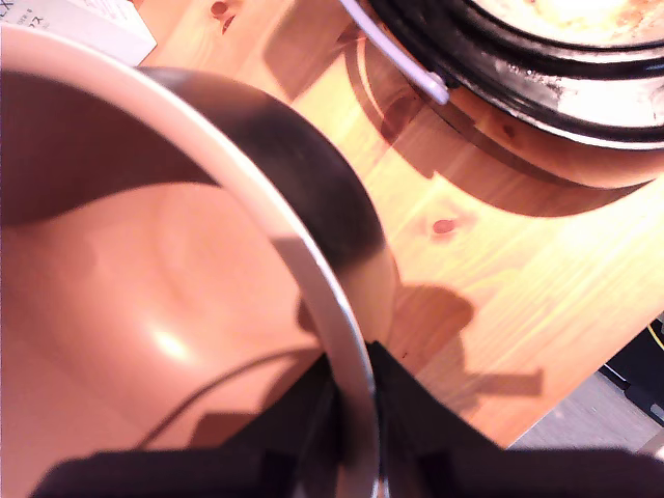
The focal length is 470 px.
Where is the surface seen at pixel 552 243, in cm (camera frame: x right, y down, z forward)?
(14.7, -0.3, 32.0)

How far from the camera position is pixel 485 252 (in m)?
0.33

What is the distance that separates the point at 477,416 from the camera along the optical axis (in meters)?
0.34

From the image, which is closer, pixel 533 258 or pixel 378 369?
pixel 378 369

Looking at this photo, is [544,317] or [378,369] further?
[544,317]

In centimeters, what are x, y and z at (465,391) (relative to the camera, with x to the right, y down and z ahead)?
(9.4, 10.5, 34.3)

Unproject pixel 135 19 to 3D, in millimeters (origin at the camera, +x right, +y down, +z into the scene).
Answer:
(-167, -191, 395)

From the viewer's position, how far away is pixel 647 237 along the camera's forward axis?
303 mm

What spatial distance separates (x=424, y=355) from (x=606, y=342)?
12.1cm

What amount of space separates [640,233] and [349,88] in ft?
0.73

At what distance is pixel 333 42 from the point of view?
14.07 inches

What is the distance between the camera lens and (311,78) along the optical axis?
36.4cm

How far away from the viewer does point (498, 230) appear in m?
0.33

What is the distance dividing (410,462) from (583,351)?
29.0 cm

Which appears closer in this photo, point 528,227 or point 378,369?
point 378,369

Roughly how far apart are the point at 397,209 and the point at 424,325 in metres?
0.09

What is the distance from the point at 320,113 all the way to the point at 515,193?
15.6cm

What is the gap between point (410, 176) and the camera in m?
0.34

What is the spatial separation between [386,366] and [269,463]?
0.05 m

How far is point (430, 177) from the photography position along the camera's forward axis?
341mm

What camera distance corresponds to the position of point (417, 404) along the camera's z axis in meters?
0.09
